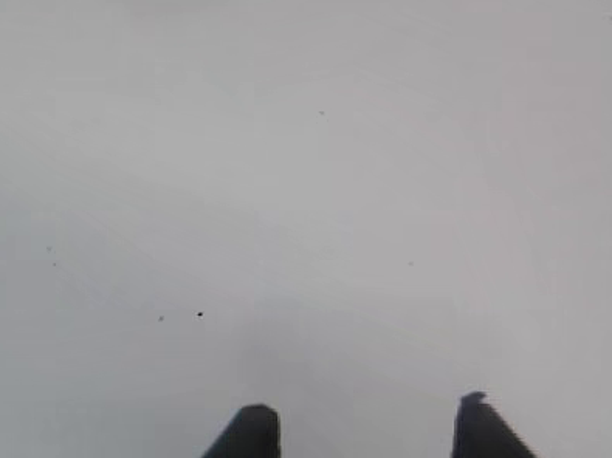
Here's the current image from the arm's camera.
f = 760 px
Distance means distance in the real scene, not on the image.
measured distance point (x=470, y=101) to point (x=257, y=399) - 0.129 meters.
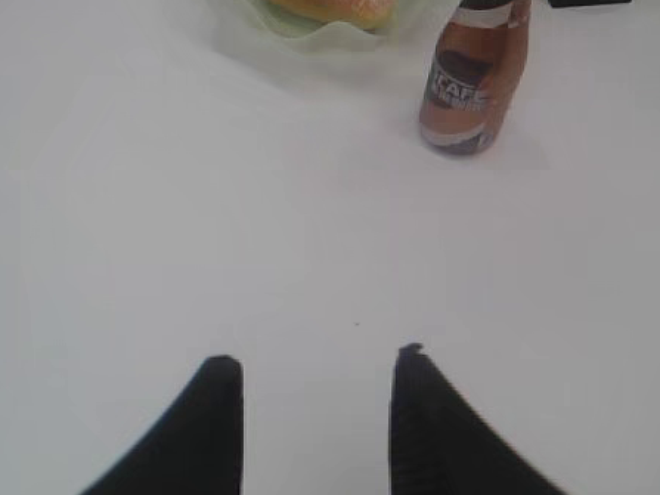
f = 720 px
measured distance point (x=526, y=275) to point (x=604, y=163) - 0.114 meters.
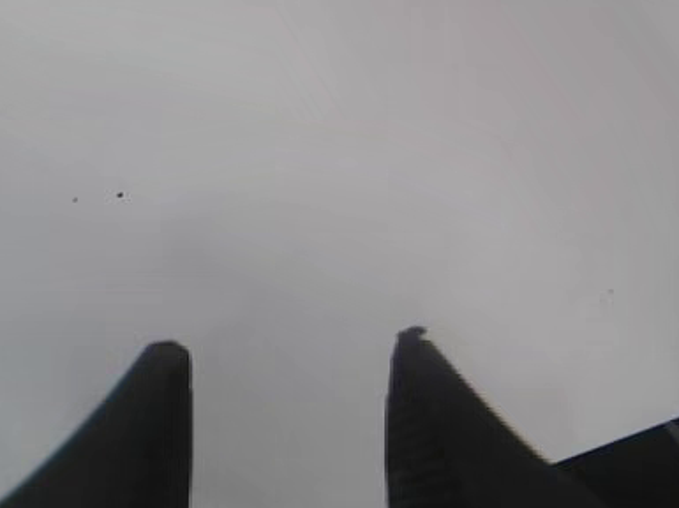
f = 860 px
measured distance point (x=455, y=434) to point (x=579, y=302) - 0.215 meters.
